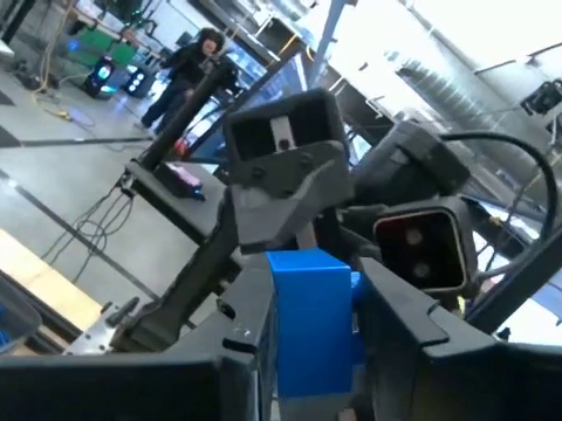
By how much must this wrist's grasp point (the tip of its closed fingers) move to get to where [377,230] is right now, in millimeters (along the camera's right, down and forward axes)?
(46, -9, 102)

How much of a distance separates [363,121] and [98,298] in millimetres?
3337

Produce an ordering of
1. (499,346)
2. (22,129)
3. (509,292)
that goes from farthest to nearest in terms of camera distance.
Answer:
1. (22,129)
2. (509,292)
3. (499,346)

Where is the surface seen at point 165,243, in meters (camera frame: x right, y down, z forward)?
(-0.946, 0.274, 3.085)

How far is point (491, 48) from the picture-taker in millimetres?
3571

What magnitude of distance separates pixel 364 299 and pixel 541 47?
389.0 cm

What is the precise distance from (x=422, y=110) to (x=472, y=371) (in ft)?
14.720

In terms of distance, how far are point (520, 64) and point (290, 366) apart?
4.166 meters

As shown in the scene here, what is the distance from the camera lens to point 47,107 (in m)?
3.500

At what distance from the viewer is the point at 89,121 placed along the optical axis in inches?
153.89

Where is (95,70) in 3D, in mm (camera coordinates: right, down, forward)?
(-2098, -1580, 4225)

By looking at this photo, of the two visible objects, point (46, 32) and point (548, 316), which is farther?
point (548, 316)

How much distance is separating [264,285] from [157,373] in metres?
0.051

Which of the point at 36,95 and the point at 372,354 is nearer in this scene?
the point at 372,354

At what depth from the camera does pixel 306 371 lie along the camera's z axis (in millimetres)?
89

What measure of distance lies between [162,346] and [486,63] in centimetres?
425.0

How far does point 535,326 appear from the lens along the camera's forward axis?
4191mm

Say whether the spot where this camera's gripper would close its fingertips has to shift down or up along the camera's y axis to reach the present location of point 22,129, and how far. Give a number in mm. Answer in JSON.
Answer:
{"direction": "up", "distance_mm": 647}

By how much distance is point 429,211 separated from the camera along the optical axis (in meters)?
0.201

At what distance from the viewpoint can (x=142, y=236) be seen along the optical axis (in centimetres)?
290.3

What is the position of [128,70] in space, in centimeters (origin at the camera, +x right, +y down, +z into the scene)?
(-183.1, -167.3, 449.2)

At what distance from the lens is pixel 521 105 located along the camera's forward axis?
130.98 inches

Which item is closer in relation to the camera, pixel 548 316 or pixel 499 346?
pixel 499 346

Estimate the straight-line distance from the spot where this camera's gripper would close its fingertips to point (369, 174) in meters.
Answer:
0.171

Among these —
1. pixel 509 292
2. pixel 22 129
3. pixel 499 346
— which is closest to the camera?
pixel 499 346

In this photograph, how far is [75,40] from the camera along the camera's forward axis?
3.879 meters

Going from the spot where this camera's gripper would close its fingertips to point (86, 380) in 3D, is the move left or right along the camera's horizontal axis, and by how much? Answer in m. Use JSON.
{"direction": "left", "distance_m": 0.026}
